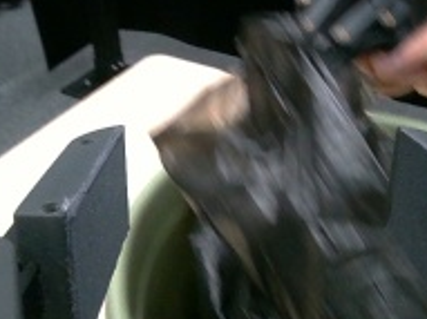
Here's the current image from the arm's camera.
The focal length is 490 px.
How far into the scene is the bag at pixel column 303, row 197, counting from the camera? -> Estimated at 19.6 cm.
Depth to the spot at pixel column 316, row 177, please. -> The spot at pixel column 316, row 177 sits about 19.9 cm away.
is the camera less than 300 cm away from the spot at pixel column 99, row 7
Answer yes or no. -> yes
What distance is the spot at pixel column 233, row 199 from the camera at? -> Maybe 20.3 cm.
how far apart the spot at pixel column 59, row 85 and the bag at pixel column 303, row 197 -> Close to 185.7 cm.
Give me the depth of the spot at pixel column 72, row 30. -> Approximately 165.8 cm.
